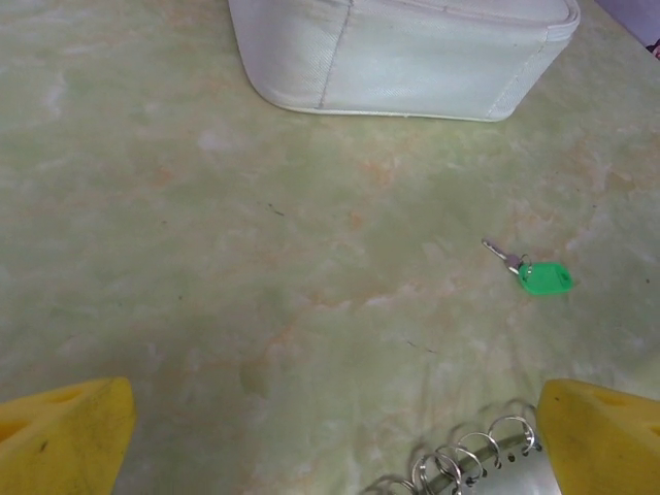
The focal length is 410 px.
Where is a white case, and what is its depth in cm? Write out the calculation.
Position in the image: (452, 59)
Edges: (242, 60), (553, 60)
Size in pixels = 553 - 242 = 311 px
Actual size ≈ 24.1 cm
Distance = focal length · actual size / size in pixels = 410 · 24.1 / 311 = 31.8 cm
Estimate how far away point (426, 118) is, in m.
0.342
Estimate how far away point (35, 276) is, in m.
0.196
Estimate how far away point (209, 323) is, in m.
0.207
